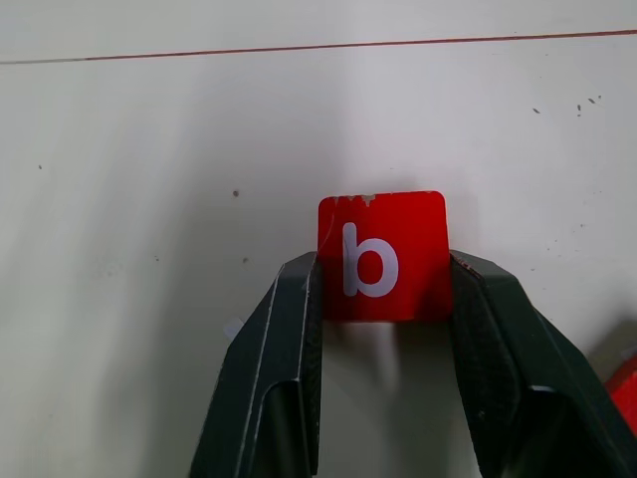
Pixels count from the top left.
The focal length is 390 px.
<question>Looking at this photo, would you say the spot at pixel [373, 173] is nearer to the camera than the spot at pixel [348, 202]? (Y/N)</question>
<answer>N.</answer>
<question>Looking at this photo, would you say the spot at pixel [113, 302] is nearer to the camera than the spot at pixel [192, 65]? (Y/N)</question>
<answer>Y.</answer>
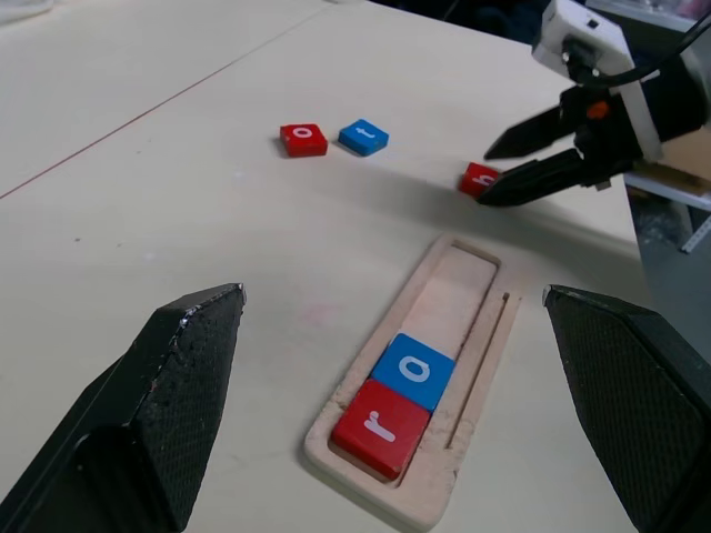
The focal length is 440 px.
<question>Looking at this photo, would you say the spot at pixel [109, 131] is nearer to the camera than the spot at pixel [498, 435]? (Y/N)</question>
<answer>N.</answer>
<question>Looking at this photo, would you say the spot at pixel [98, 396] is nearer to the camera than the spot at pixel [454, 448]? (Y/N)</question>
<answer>Y.</answer>
